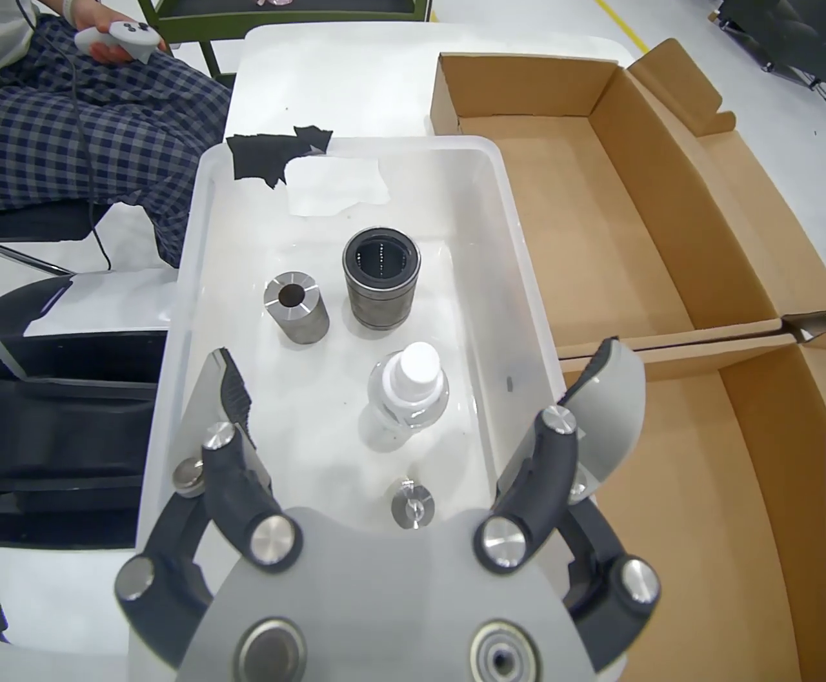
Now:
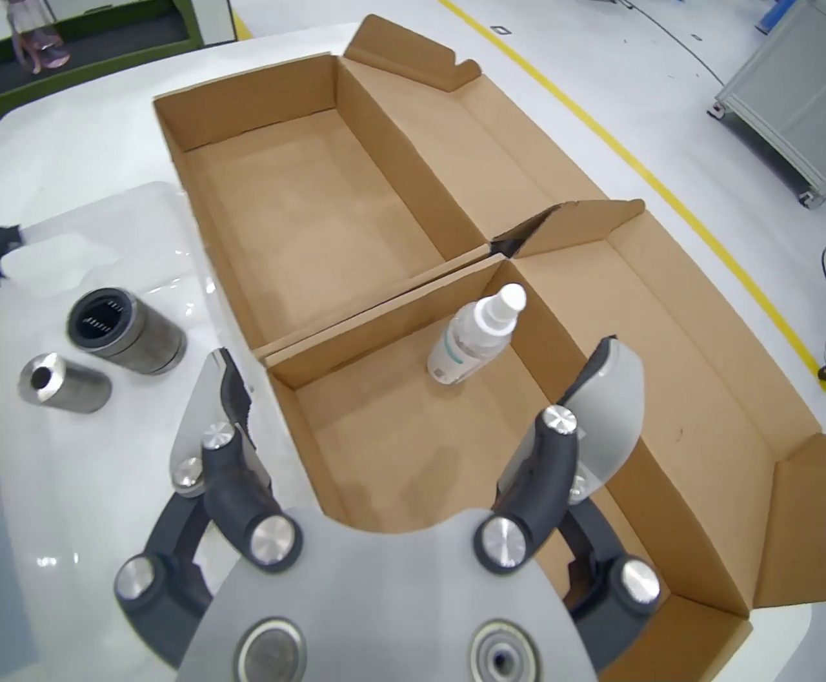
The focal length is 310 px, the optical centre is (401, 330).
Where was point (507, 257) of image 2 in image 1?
[796, 341]
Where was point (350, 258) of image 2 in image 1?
[587, 277]
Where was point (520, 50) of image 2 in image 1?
hidden
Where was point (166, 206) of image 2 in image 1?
[468, 166]
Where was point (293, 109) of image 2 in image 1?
[551, 106]
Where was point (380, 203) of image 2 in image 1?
[625, 229]
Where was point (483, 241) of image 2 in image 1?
[773, 314]
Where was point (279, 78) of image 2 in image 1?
[559, 72]
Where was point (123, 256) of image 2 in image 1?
[393, 201]
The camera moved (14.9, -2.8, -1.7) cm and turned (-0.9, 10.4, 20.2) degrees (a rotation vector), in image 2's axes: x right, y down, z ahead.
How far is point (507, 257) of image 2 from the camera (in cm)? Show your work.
In image 1: (796, 341)
Lens distortion: too large to triangulate
Depth ≈ 26.4 cm
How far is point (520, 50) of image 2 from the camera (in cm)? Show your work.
In image 1: hidden, so can't triangulate
Depth ≈ 180.0 cm
